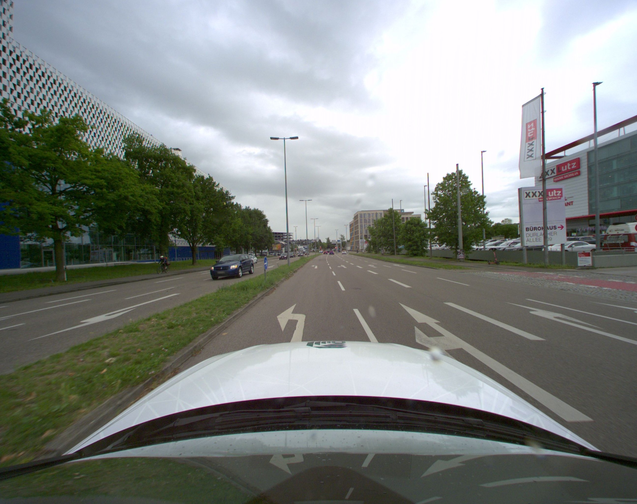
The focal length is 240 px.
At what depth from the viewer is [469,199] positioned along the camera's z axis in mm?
24455

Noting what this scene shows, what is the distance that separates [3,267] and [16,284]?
21.4 m

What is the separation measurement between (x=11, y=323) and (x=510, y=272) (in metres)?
21.0

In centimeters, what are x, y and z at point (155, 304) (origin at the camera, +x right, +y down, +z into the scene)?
(-521, 164, 743)

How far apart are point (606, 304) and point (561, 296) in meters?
1.23

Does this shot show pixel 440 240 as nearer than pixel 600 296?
No

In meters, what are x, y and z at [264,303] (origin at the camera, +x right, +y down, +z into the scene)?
(-1.74, 1.54, 7.04)

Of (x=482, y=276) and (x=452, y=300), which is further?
(x=482, y=276)

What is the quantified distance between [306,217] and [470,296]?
4356 cm

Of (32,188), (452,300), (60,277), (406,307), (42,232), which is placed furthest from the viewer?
(60,277)

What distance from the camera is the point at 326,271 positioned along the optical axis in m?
18.8

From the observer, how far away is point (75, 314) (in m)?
6.71

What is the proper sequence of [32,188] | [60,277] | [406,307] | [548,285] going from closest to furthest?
1. [406,307]
2. [548,285]
3. [32,188]
4. [60,277]

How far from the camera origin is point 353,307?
645 centimetres

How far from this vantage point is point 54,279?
18.0 m

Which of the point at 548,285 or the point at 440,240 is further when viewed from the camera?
the point at 440,240

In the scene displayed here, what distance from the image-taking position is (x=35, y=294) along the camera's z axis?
485 inches

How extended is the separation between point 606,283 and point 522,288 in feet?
12.4

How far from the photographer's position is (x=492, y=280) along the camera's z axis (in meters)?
11.8

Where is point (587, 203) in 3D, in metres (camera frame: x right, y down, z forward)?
(72.98, -12.76, 65.76)

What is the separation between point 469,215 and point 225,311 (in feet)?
86.8

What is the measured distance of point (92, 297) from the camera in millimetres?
10245

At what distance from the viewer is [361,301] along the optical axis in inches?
285
